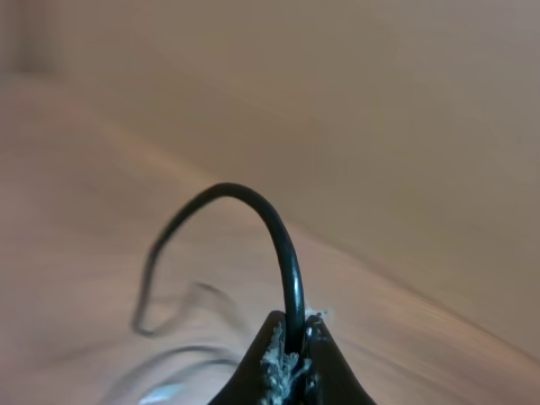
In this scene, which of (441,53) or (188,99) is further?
(188,99)

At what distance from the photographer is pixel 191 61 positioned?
562mm

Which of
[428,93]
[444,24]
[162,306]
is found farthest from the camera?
[162,306]

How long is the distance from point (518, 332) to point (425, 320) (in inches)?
7.27

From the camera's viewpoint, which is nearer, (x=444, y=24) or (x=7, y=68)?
(x=444, y=24)

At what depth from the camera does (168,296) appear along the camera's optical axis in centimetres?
56.1

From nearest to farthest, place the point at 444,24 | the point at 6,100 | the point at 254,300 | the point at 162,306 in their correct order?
the point at 444,24, the point at 162,306, the point at 254,300, the point at 6,100

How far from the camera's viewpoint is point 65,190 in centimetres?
59.5

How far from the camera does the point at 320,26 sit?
0.437m

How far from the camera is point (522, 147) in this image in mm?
432

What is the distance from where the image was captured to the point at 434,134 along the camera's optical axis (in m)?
0.472

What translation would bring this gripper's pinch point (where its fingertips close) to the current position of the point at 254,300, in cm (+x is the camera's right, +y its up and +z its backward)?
(-3.1, -12.7, -50.7)

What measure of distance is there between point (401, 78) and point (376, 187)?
19.1cm

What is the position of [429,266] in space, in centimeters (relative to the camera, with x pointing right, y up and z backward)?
(29.5, -11.8, -65.2)

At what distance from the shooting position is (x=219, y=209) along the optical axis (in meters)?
0.670

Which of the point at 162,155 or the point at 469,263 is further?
the point at 162,155

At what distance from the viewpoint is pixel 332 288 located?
26.00 inches

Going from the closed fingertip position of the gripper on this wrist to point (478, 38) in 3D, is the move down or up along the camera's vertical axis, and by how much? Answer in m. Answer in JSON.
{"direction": "up", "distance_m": 0.210}

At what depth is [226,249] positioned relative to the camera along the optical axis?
2.076 ft

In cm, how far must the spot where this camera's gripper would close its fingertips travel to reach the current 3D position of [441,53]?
41.0

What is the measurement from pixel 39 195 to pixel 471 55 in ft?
2.036

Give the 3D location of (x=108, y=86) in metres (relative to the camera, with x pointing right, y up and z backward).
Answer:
(-0.288, 0.210, -0.681)

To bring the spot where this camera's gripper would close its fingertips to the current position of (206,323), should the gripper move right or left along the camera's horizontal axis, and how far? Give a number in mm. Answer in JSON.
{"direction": "left", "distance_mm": 102}

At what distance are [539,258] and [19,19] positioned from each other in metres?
0.913

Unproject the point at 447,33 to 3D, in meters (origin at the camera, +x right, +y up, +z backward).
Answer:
(0.193, 0.185, -0.381)

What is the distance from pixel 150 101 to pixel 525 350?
34.64 inches

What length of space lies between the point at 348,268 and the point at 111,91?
0.546 metres
